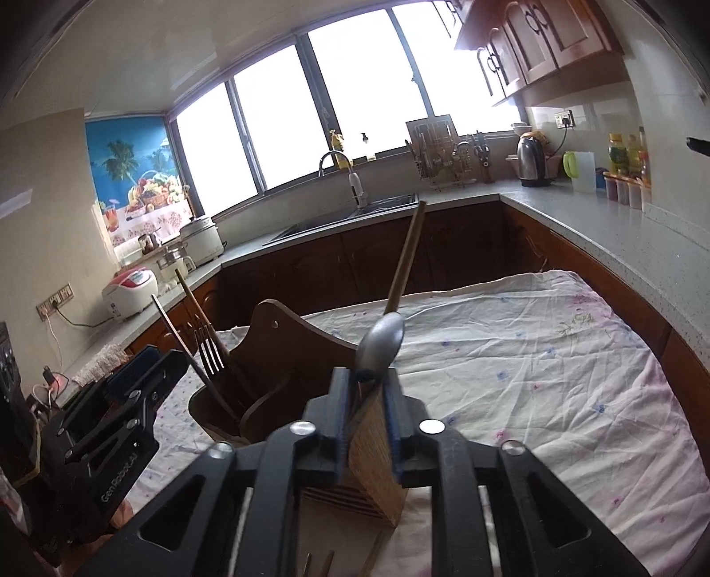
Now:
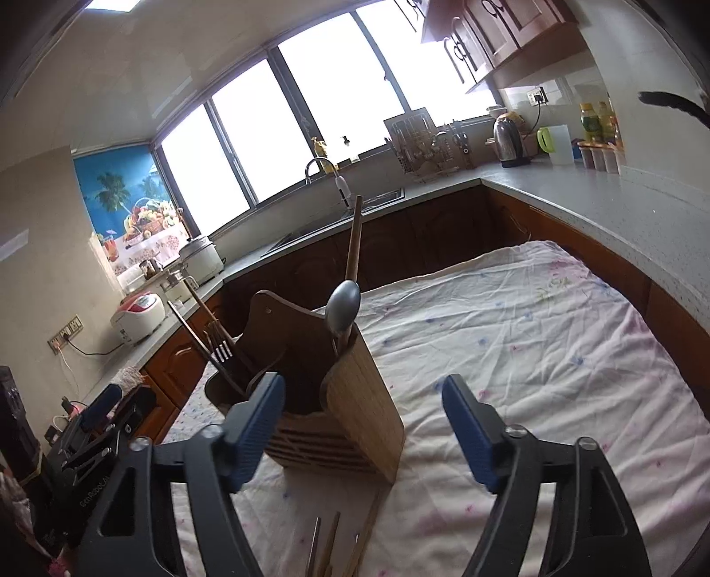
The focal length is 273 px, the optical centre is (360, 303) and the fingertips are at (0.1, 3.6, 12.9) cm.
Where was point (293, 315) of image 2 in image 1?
[306, 335]
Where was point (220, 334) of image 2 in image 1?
[210, 337]
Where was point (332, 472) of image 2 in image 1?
[328, 508]
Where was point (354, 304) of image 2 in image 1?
[397, 345]
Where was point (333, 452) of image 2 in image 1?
[335, 491]
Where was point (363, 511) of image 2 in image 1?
[362, 553]
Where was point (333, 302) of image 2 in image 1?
[376, 339]
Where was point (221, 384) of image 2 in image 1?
[209, 402]
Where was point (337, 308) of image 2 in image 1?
[379, 348]
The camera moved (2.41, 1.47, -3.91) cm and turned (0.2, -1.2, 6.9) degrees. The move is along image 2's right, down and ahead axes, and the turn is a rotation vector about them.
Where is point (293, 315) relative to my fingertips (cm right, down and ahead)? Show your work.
Match in image 1: (306, 335)
Lens distortion: small
Without the rotation = (306, 335) rotated by (-0.2, 1.2, -6.9) degrees = (316, 342)
Disparity in y = 342 - 315 = 27 px
Pixels from centre = 342 - 303 = 39 px
Depth = (focal length * move down - pixels from centre * move ahead) / disparity = (273 * 1.47 - 39 * (-3.91)) / 27 = (401.31 - (-152.49)) / 27 = 553.8 / 27 = 20.5 cm
Right of the camera = (x - centre x) * depth / focal length = (293 - 360) * 20.5 / 273 = -5.0 cm
Down from the camera = (y - centre y) * depth / focal length = (315 - 303) * 20.5 / 273 = 0.9 cm
From the fingertips = (right, down, depth) - fingertips = (-5.0, 0.9, 20.5) - (0.1, 3.6, 12.9) = (-5.1, -2.7, 7.6) cm
Between the fingers? no
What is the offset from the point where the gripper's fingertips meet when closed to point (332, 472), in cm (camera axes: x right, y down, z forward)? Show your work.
Match in image 1: (328, 508)
Lens distortion: too large to triangulate
Depth by eye ~ 21.4 cm
Right of the camera ~ -2.6 cm
Down from the camera ~ 15.4 cm
From the fingertips = (right, down, depth) - fingertips = (-2.6, 15.4, 21.4) - (0.1, 3.6, 12.9) = (-2.7, 11.8, 8.5) cm
Between the fingers? no
